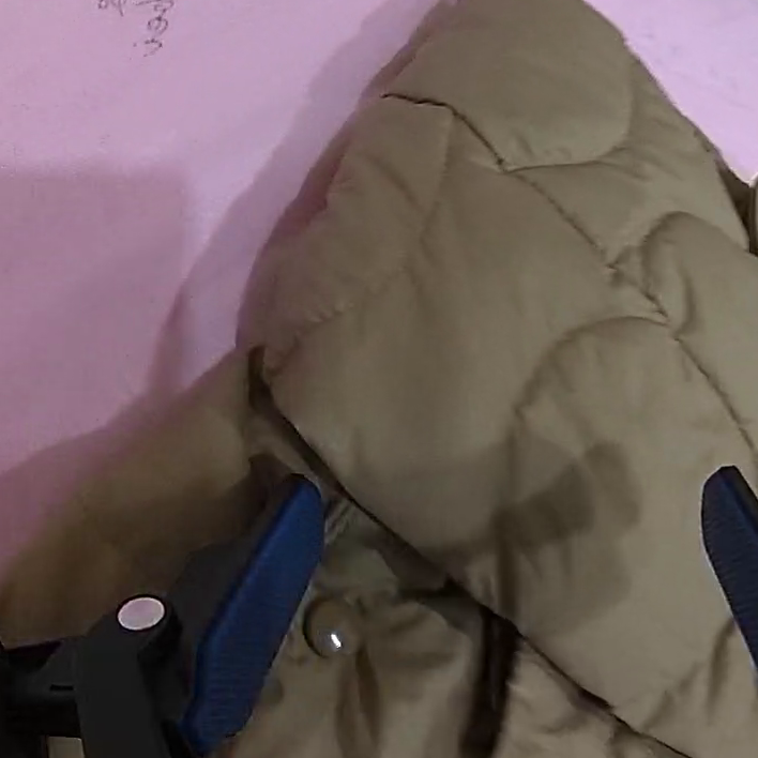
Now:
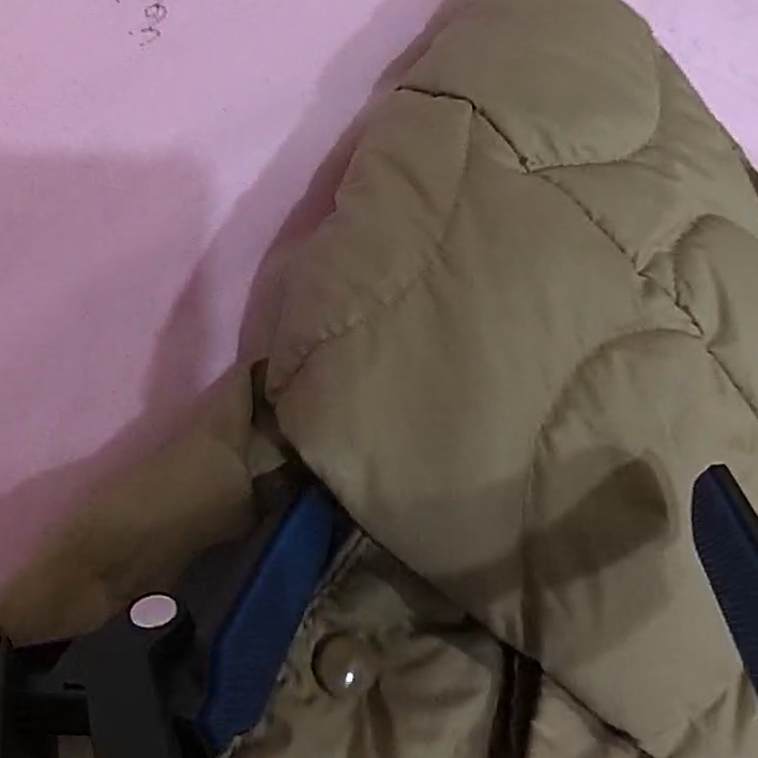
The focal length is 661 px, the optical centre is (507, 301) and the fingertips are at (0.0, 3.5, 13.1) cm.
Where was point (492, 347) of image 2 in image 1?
[470, 331]
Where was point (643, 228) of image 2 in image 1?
[613, 224]
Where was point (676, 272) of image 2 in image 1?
[643, 265]
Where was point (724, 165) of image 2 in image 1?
[694, 166]
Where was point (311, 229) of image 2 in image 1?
[303, 226]
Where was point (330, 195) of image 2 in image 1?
[321, 194]
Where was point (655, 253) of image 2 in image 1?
[624, 247]
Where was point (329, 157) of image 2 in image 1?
[320, 160]
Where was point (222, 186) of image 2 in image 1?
[220, 187]
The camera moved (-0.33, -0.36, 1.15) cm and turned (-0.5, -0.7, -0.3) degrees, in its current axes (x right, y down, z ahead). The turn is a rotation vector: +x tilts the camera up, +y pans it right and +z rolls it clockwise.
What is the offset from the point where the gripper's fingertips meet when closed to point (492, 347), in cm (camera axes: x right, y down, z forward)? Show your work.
In image 1: (470, 331)
Lens distortion: small
Corrected for the turn = (470, 331) rotated by (0.5, 0.7, 0.3) degrees = (478, 325)
Shift in y = 325 - 347 = -22 px
Pixels from centre = 325 - 301 = 24 px
Depth = (focal length * move down - pixels from centre * move ahead) / shift = (661 * (-0.36) - 24 * 1.15) / (-22) = (-237.96 - 27.6) / (-22) = -265.56 / (-22) = 12.1 cm
Right of the camera = (x - centre x) * depth / focal length = (492 - 507) * 12.1 / 661 = -0.3 cm
Down from the camera = (y - centre y) * depth / focal length = (347 - 301) * 12.1 / 661 = 0.8 cm
Offset = (right, down, depth) - fingertips = (-0.3, 0.8, 12.1) - (0.0, 3.5, 13.1) = (-0.3, -2.7, -1.0) cm
Between the fingers? no
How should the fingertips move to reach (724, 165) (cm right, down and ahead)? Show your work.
In image 1: (694, 166)
Lens distortion: too large to triangulate
Estimated depth ~ 18.9 cm
Right of the camera ~ 6.5 cm
Down from the camera ~ -4.1 cm
Offset = (right, down, depth) - fingertips = (6.5, -4.1, 18.9) - (0.0, 3.5, 13.1) = (6.5, -7.6, 5.8) cm
Between the fingers? no
